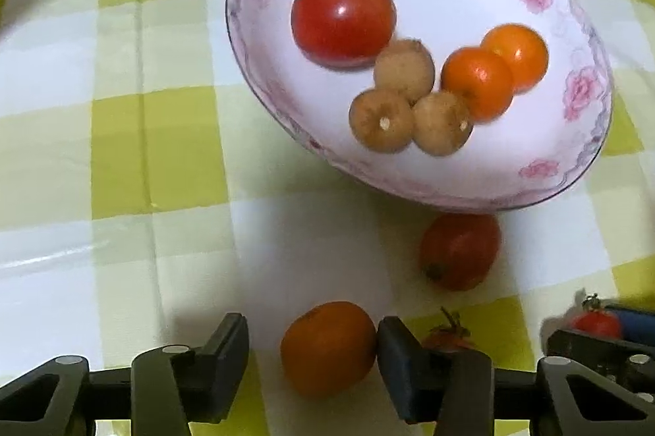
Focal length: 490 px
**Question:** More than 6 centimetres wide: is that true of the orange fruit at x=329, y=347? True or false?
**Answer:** false

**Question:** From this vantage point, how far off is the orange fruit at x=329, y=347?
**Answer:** It's roughly 13.9 centimetres from the lens.

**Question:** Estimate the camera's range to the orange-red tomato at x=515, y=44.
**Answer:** 19.7 centimetres.

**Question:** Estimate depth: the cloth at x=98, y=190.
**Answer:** Around 18.2 centimetres.

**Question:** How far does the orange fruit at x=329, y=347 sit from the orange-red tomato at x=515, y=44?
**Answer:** Around 15.4 centimetres, point to point.

